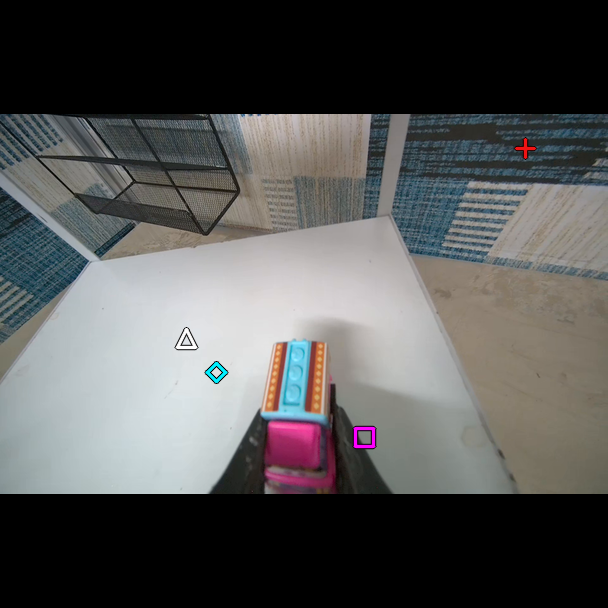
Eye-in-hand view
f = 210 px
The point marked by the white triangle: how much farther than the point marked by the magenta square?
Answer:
1.8 inches
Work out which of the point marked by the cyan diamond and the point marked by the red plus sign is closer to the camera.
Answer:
The point marked by the cyan diamond
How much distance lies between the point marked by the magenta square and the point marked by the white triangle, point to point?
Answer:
4.7 inches
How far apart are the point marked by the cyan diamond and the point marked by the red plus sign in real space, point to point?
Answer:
15.7 inches
